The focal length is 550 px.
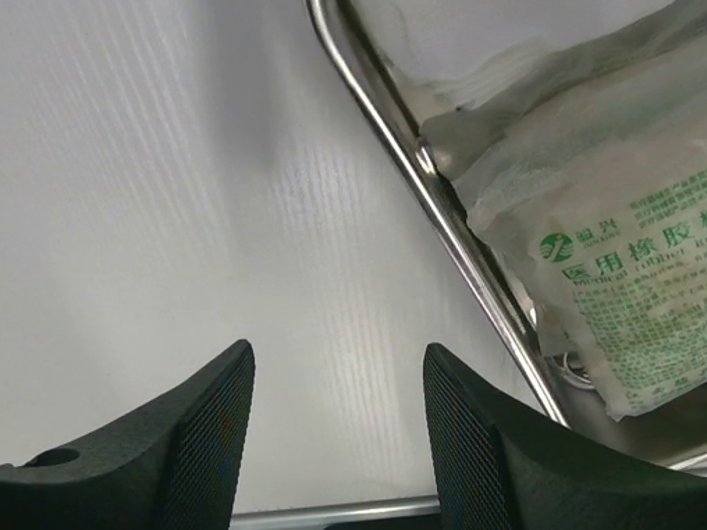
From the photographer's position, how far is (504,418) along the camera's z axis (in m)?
0.093

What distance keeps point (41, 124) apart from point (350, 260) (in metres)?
0.118

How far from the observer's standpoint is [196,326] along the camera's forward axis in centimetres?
22.9

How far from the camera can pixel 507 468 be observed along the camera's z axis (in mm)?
76

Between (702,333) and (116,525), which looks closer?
(116,525)

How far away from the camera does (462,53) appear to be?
0.171 m

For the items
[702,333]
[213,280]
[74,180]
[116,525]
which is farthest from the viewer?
[213,280]

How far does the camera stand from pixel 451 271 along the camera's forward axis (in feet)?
0.710

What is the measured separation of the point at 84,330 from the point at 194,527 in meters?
0.165

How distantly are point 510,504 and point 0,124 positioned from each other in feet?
0.635

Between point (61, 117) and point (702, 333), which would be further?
point (61, 117)

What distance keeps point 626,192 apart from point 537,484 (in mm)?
92

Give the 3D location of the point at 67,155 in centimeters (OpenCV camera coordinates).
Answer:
(-9.9, -3.8, 18.6)

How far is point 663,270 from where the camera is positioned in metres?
0.137

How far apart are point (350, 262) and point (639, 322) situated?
4.12 inches

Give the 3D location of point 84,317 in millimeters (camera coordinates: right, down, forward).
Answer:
(-114, 22, 225)

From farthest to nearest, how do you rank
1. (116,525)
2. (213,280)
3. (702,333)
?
1. (213,280)
2. (702,333)
3. (116,525)

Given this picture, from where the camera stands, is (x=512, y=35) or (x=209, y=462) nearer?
(x=209, y=462)

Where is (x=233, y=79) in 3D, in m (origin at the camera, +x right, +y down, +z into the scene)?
(-0.039, -0.059, 0.175)

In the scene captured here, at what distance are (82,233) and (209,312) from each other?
5.8 centimetres

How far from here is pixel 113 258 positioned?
21.0 centimetres

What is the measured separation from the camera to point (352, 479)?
0.948ft

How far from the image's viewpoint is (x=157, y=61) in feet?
0.561
